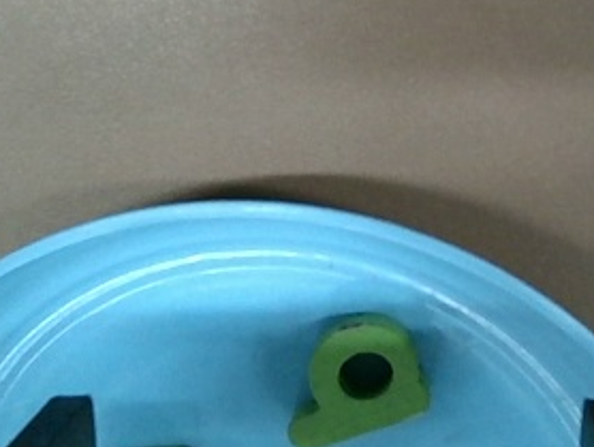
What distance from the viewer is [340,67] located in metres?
0.17

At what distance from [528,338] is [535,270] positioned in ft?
0.05

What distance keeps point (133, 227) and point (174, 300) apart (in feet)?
0.10

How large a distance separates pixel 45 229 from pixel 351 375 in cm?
7.6

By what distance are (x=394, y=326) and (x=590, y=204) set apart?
5.0 cm

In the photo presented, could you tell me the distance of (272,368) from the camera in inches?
7.55

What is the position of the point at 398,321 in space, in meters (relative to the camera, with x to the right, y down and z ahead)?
(0.022, 0.021, 0.180)

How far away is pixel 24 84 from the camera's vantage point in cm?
18.6

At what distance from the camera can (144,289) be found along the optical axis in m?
0.19

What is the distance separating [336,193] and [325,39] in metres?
0.03

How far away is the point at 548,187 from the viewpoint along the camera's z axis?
173 mm

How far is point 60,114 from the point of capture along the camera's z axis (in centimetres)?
18.7

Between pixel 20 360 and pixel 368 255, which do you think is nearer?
pixel 368 255

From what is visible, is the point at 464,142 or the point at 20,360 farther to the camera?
the point at 20,360

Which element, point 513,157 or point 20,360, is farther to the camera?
point 20,360

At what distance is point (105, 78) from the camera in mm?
182

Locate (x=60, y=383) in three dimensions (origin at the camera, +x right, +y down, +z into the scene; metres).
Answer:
(-0.053, 0.036, 0.200)

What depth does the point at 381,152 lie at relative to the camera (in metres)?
0.18

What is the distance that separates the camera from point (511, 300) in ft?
0.52

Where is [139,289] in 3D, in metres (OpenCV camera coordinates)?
(-0.034, 0.014, 0.187)

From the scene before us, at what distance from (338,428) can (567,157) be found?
0.08m
